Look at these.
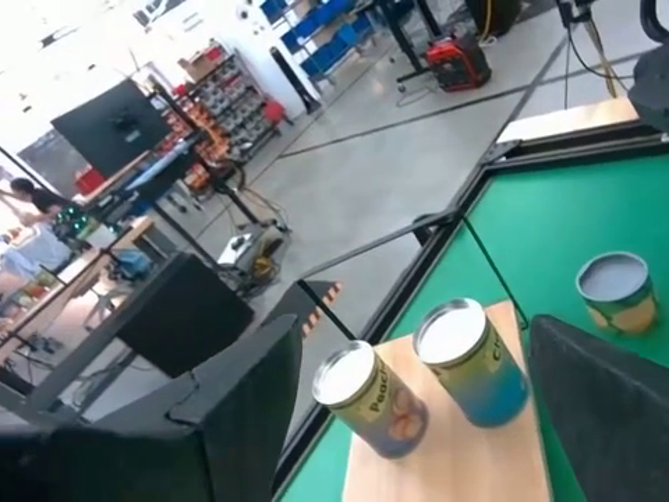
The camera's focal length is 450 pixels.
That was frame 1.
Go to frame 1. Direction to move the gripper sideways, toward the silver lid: right.
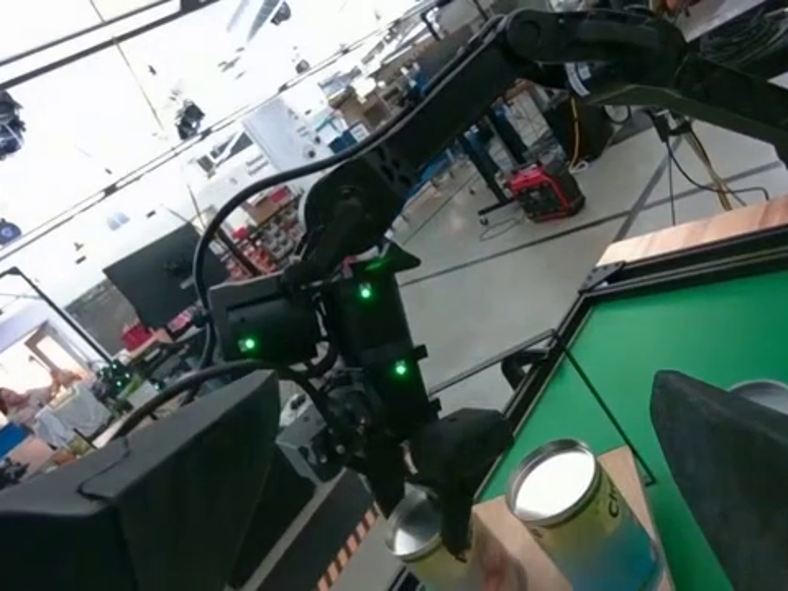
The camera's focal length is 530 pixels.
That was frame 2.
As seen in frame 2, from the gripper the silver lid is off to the right.
